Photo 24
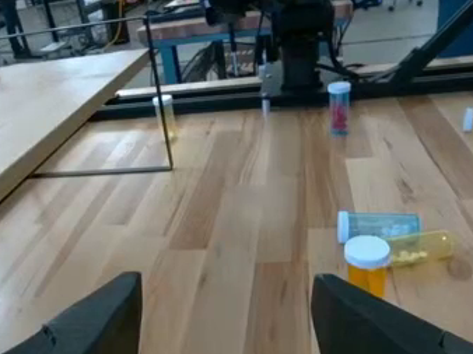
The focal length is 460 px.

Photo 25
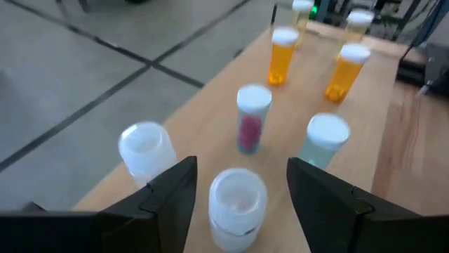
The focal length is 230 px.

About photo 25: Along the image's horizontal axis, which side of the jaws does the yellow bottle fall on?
right
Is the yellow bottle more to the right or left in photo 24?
right
